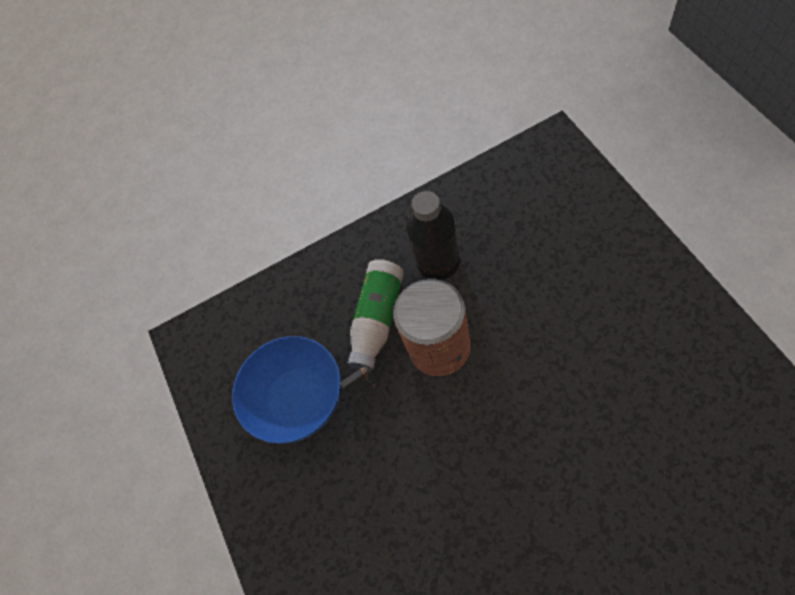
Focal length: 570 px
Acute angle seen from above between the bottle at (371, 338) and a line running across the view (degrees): 77 deg
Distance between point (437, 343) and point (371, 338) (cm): 11 centimetres
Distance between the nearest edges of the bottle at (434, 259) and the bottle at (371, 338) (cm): 2 centimetres
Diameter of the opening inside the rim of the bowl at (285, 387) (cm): 12 centimetres
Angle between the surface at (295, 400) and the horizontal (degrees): 0 deg
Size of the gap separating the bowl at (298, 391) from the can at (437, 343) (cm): 8 centimetres
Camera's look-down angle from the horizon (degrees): 62 deg
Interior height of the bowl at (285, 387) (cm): 4 centimetres
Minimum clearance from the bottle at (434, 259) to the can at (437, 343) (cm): 5 centimetres
